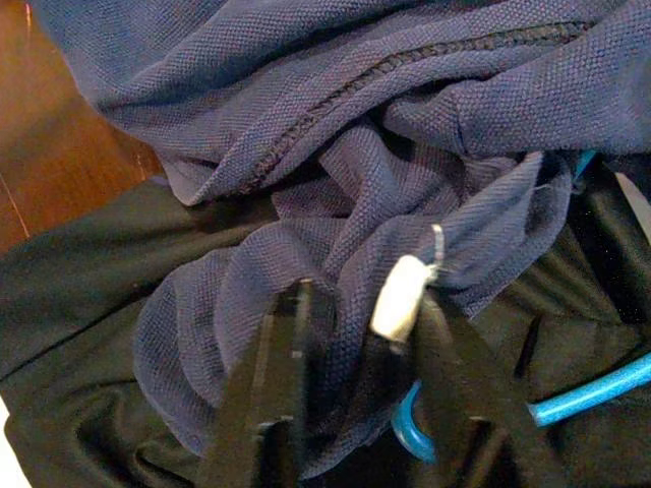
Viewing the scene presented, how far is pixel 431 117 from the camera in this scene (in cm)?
9.8

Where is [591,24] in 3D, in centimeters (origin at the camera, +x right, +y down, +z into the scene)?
(5.9, -4.8, 9.2)

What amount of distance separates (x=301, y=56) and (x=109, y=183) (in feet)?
0.439

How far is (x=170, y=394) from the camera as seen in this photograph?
11.2 centimetres

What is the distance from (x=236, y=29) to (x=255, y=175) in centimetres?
3.9

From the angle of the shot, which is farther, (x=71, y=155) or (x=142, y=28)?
(x=71, y=155)

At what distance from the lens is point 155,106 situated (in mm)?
130

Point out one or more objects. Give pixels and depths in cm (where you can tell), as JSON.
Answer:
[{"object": "white label", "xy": [399, 297], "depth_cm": 8.7}, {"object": "blue hanger bar", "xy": [580, 400]}]

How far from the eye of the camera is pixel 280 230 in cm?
12.0

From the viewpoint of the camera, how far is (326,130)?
0.347 feet

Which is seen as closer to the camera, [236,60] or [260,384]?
[260,384]

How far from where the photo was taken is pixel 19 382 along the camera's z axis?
16.4cm

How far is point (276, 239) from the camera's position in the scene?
4.58 inches

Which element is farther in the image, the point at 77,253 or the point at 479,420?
the point at 77,253

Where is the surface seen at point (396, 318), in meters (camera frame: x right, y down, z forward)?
(0.015, 0.017, 0.087)

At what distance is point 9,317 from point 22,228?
56 mm

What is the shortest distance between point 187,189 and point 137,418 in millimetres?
90

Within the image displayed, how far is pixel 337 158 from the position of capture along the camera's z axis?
0.113m
